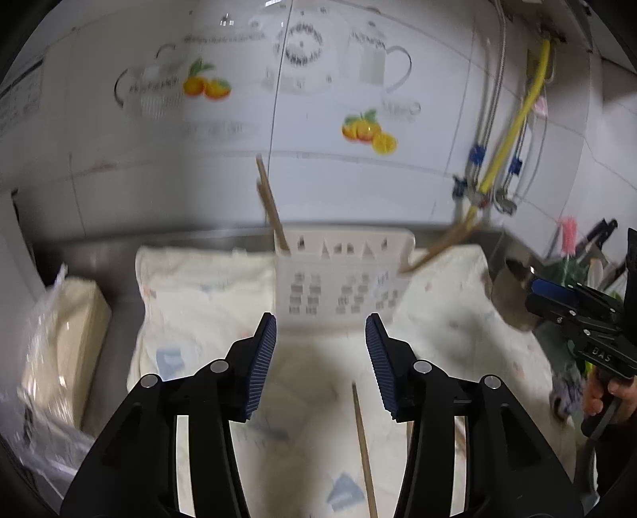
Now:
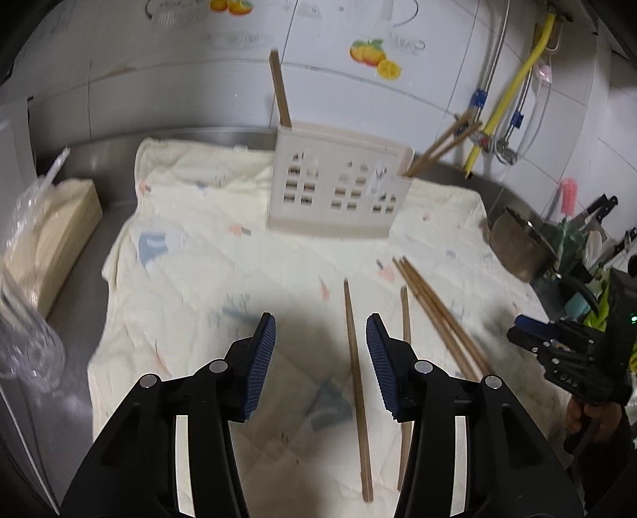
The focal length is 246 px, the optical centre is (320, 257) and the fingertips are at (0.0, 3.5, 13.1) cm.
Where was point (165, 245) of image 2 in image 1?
[181, 360]
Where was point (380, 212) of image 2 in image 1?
[382, 307]
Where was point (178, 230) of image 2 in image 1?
[192, 343]
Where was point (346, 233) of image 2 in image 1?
[350, 328]
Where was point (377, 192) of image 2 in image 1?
[379, 293]
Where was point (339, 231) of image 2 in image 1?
[345, 328]
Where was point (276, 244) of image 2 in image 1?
[287, 350]
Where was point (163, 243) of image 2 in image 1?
[179, 358]
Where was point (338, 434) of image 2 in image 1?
[353, 512]
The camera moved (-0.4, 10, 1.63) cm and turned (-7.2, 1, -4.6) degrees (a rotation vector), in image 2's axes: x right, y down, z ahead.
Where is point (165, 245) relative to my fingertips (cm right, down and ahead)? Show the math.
In image 1: (181, 360)
Lens distortion: too large to triangulate
Estimated depth ≈ 25.4 cm
Right of the camera ≈ -18.9 cm
Down from the camera ≈ -1.5 cm
From the fingertips = (right, down, depth) - fingertips = (-18.9, -1.5, 25.4) - (0.0, 3.5, 13.1) = (-18.9, -5.0, 12.3) cm
If I closed now, would that point be between the fingertips? no
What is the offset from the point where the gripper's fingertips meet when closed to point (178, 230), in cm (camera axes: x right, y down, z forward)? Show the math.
In image 1: (192, 343)
Lens distortion: too large to triangulate
Estimated depth ≈ 28.0 cm
Right of the camera ≈ -18.5 cm
Down from the camera ≈ -3.5 cm
From the fingertips = (right, down, depth) - fingertips = (-18.5, -3.5, 28.0) - (0.0, 3.5, 13.1) = (-18.5, -7.0, 14.9) cm
If I closed now, would that point be between the fingertips? no
